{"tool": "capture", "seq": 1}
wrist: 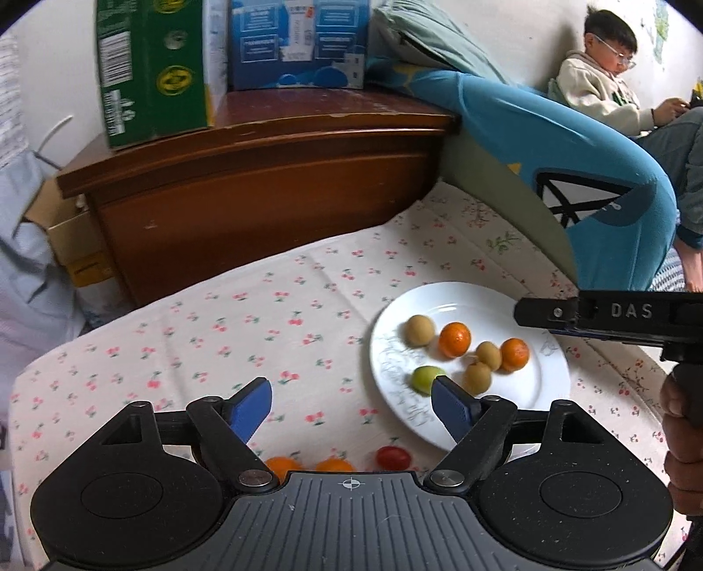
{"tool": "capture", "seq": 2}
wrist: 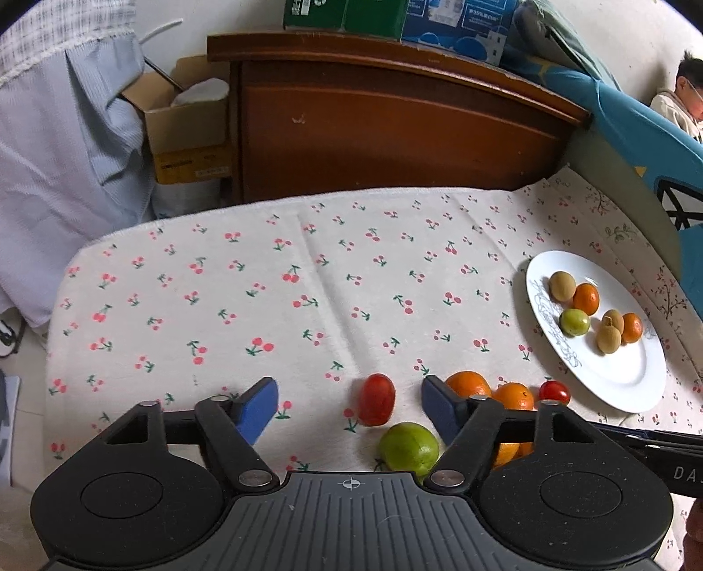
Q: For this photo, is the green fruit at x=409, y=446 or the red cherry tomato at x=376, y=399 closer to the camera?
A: green fruit
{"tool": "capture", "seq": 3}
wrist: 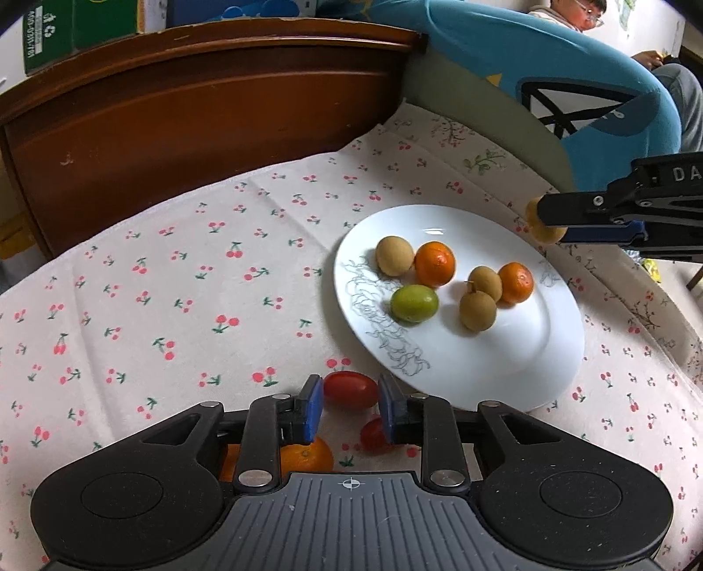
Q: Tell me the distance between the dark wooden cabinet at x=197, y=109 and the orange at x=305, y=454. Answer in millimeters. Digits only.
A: 302
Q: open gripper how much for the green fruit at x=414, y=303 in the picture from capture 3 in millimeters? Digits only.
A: 32
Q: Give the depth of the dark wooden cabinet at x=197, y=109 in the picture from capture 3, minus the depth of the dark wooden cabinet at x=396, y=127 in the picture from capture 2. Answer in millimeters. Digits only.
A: -81
